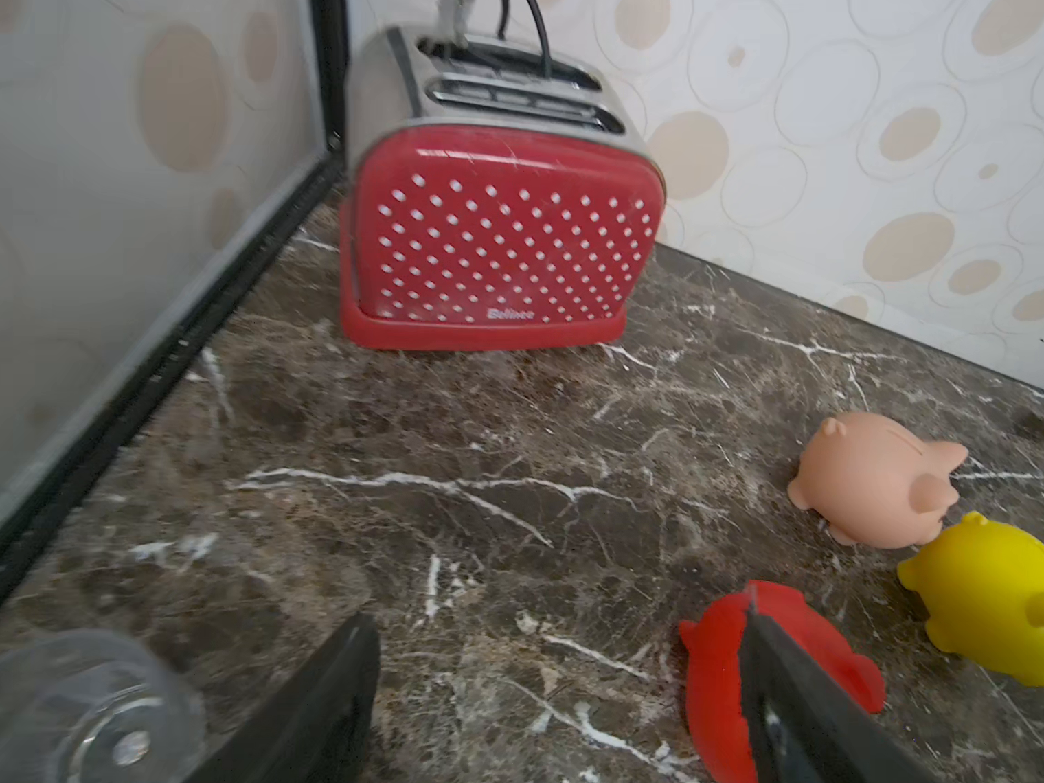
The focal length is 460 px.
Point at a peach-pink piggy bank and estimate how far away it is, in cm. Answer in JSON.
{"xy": [871, 478], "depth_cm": 39.1}
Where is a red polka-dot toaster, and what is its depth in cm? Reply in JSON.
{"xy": [501, 212], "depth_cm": 33.0}
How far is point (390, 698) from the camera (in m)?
0.285
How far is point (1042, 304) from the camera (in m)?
0.661
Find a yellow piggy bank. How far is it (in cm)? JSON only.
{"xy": [1013, 615], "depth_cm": 35.8}
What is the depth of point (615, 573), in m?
0.369
